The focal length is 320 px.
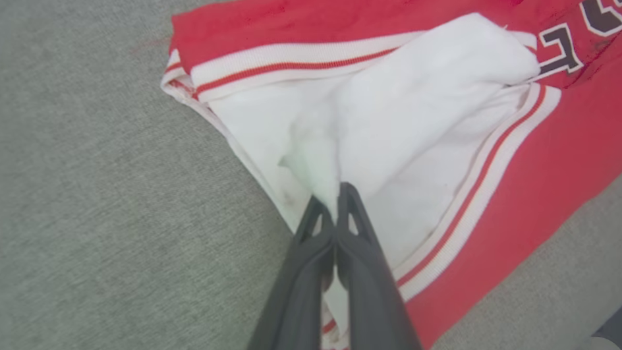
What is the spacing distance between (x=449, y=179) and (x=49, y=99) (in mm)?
202

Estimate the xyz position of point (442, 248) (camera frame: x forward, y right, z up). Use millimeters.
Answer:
(152, 64, -36)

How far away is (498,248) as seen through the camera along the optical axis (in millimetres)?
157

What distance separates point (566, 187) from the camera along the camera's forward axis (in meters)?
0.162

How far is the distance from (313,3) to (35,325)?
0.659 ft

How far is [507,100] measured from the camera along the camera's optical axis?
16.2 centimetres

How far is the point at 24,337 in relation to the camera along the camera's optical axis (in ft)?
0.486

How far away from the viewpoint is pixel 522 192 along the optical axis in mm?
159

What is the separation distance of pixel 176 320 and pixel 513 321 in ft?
0.554

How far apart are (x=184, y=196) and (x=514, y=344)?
18.6 centimetres

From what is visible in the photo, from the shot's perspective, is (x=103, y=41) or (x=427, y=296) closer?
(x=427, y=296)

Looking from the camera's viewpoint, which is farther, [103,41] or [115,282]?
[103,41]

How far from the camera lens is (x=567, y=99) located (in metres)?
0.166

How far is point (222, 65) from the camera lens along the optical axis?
0.512 feet

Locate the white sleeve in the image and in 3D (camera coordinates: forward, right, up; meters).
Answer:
(389, 122), at (0.148, 0.037, 0.025)

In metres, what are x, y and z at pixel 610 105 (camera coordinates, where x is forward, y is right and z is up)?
(0.167, 0.177, 0.041)

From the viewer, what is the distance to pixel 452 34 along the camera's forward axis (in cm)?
15.8
